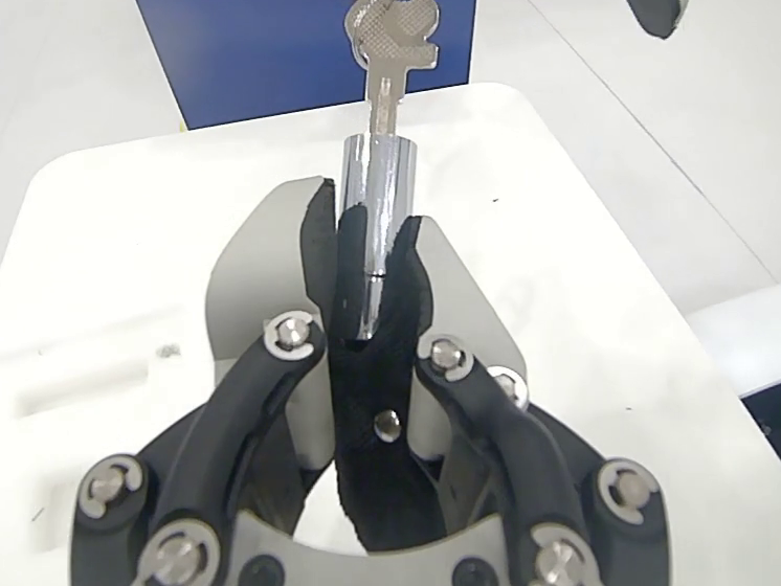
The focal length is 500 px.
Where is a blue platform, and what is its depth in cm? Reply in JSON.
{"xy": [241, 45], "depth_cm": 62.5}
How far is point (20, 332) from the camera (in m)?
0.432
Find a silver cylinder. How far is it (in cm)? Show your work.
Position in the image: (376, 163)
Opposite edges: (367, 338), (381, 135)
Size in pixels = sqrt((381 - 367)^2 + (338 - 135)^2) = 203 px
Physical size: about 4.9 cm
Distance from the camera = focal length * physical size / size in pixels = 500 * 4.9 / 203 = 12.1 cm
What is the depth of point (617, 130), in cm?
150.0
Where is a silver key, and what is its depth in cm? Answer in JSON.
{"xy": [389, 34], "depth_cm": 13.0}
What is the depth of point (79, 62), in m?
1.893
